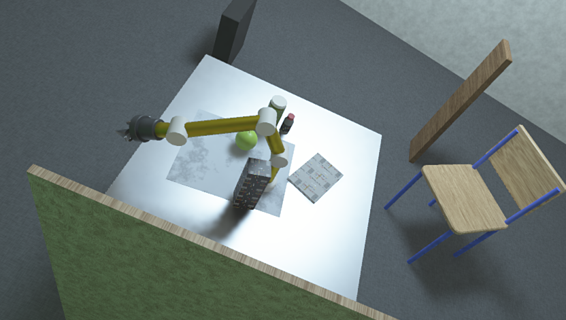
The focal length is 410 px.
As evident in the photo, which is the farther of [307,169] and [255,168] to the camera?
[307,169]

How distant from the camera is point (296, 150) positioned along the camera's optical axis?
64.44 inches

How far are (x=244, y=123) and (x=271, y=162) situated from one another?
7.55 inches

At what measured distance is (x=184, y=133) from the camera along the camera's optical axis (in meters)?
1.16

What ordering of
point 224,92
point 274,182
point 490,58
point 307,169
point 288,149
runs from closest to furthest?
point 288,149 < point 274,182 < point 307,169 < point 224,92 < point 490,58

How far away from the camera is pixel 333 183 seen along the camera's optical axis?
62.05 inches

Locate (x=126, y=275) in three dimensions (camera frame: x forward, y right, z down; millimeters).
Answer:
(1023, -394, 290)

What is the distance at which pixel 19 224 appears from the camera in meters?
1.90

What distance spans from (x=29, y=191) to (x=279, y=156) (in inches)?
56.43

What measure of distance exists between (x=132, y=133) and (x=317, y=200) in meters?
0.68

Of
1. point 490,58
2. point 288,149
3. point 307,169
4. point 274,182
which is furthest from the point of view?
point 490,58

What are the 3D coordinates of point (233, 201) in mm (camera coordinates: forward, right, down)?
(1381, -167, 140)

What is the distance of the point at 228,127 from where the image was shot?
1196 millimetres

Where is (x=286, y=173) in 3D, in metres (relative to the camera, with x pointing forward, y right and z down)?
(1.547, 0.012, 0.051)

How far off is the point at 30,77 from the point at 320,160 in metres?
1.88

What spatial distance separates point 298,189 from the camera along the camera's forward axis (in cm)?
151.9

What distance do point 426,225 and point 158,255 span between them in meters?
2.24

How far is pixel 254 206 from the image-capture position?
138.1 cm

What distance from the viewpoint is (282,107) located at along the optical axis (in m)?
1.55

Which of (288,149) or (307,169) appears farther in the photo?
(307,169)

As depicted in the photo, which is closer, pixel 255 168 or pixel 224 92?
pixel 255 168

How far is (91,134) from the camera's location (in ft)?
7.59

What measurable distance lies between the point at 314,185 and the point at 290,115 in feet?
0.96
